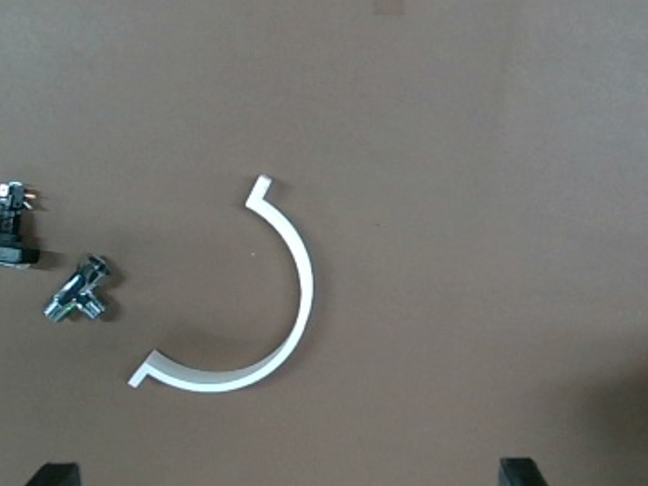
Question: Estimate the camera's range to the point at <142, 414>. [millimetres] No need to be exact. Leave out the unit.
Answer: 583

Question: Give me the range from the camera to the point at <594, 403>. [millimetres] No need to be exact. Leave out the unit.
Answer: 561

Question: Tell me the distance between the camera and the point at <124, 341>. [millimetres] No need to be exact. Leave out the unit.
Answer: 575

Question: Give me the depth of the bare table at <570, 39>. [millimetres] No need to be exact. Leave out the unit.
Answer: 520

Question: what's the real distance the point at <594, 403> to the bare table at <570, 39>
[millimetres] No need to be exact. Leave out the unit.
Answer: 285

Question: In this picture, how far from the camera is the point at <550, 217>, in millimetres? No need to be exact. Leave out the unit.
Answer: 541

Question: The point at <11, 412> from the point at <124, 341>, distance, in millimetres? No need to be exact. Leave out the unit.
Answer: 114

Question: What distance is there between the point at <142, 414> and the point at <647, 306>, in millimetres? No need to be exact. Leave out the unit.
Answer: 411

